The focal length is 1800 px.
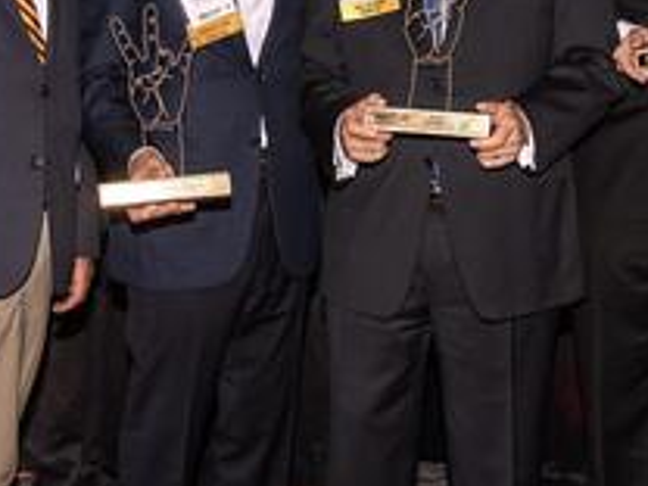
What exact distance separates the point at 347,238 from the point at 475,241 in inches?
11.1

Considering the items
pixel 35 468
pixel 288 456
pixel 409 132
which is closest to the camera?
pixel 409 132

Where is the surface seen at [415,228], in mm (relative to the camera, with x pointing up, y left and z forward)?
(30, -196, 3818)

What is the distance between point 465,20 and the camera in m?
3.79

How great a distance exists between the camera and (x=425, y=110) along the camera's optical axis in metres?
3.67

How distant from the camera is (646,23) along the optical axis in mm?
4017

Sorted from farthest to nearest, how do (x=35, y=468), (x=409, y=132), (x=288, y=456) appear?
(x=35, y=468) → (x=288, y=456) → (x=409, y=132)

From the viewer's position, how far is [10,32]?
374 cm

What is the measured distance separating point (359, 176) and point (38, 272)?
2.37 feet

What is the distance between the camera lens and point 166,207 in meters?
3.79

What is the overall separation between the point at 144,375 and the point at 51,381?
5.50 ft

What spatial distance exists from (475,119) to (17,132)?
0.95m

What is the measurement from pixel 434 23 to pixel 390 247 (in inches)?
19.2

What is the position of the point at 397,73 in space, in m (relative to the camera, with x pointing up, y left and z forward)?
(0.36, -0.16, 3.82)

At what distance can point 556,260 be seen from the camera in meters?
3.89

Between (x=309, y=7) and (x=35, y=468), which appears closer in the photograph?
(x=309, y=7)

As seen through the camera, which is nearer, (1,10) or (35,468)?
(1,10)

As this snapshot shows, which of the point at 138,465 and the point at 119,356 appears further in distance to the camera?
the point at 119,356

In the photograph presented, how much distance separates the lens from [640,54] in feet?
12.6

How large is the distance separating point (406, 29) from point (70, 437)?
235cm

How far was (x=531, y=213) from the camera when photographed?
3841mm

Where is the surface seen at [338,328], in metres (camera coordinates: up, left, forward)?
(-0.19, -0.03, 3.94)

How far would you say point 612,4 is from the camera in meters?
3.87
